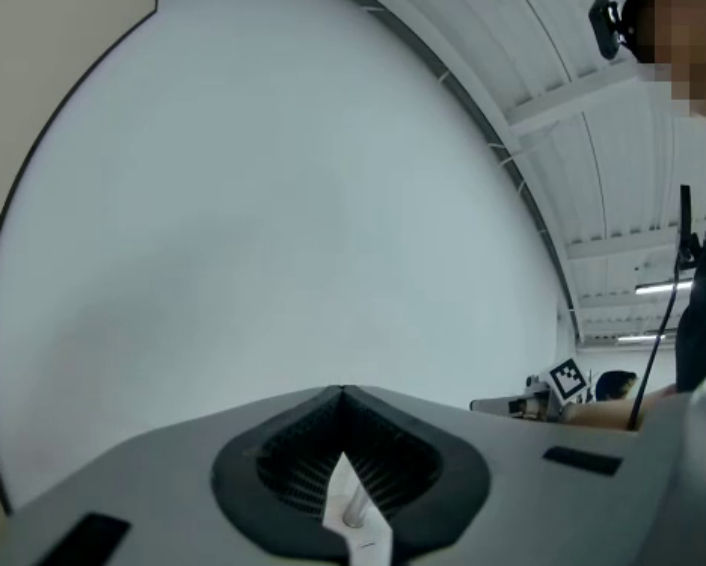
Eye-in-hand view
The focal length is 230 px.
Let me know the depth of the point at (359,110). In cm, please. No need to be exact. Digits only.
64
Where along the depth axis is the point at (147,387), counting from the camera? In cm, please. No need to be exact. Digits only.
28
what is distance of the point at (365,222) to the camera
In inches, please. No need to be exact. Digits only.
24
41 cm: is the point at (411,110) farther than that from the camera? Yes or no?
yes
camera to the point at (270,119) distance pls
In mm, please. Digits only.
458
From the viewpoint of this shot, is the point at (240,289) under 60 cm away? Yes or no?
yes
